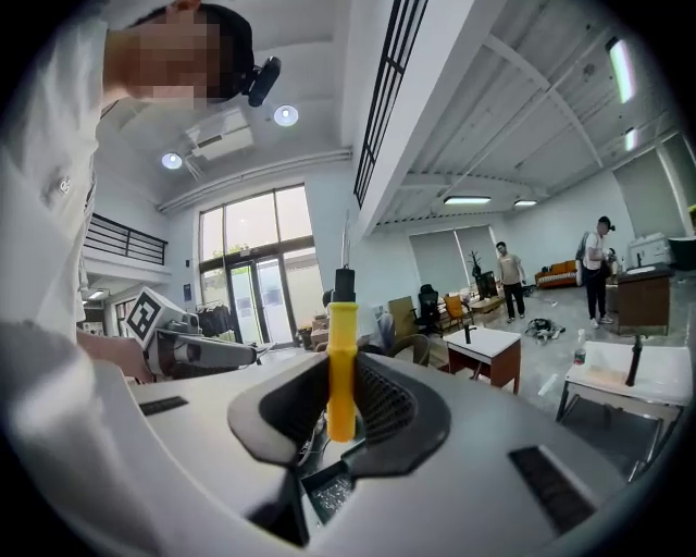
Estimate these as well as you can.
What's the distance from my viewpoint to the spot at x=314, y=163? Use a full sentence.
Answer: The spot at x=314, y=163 has a depth from the camera of 4.15 meters.
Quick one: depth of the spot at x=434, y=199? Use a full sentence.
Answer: Relative to the camera, the spot at x=434, y=199 sits at a depth of 3.07 meters.
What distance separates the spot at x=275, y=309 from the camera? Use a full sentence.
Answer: The z-distance from the camera to the spot at x=275, y=309 is 4.18 meters.
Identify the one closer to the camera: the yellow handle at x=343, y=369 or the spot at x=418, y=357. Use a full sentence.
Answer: Of the two, the yellow handle at x=343, y=369 and the spot at x=418, y=357, the one nearest the camera is the yellow handle at x=343, y=369.
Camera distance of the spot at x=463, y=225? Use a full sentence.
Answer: Relative to the camera, the spot at x=463, y=225 sits at a depth of 4.28 meters.
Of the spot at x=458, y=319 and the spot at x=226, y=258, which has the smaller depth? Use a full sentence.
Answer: Comparing the spot at x=458, y=319 with the spot at x=226, y=258, the nearer to the camera is the spot at x=458, y=319.
